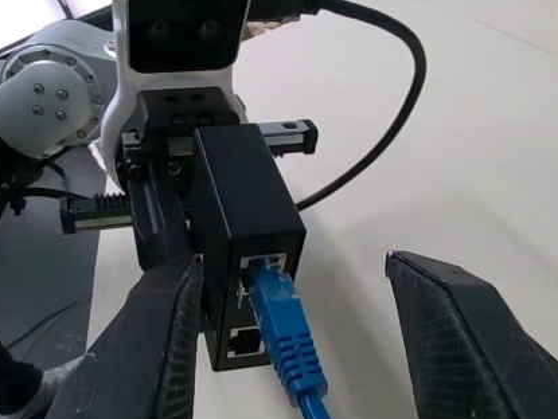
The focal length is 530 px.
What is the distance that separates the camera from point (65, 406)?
0.059 meters

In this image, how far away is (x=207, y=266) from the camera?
15.0cm

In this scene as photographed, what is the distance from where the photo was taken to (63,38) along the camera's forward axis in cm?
25.8

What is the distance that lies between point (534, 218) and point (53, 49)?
0.265 meters

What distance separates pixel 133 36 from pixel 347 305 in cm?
17.6

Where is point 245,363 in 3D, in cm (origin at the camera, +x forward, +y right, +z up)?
(15.8, -1.0, -4.6)

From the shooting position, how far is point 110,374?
0.062 metres

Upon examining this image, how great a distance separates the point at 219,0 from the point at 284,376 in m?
0.117

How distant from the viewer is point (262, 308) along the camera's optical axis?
0.125 meters

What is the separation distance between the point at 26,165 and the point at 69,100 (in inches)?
2.04

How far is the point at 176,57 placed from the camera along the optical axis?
0.185m

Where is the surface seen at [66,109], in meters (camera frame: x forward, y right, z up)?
(0.263, -0.108, 0.051)

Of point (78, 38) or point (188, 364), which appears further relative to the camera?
point (78, 38)

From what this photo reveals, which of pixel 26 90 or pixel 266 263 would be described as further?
pixel 26 90

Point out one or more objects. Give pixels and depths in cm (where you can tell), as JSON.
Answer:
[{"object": "box", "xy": [246, 230], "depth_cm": 12.7}, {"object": "blue Ethernet cable", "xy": [288, 345]}]

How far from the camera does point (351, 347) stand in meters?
0.261

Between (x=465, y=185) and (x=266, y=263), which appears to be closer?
(x=266, y=263)

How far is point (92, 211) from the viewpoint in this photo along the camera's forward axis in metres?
0.212
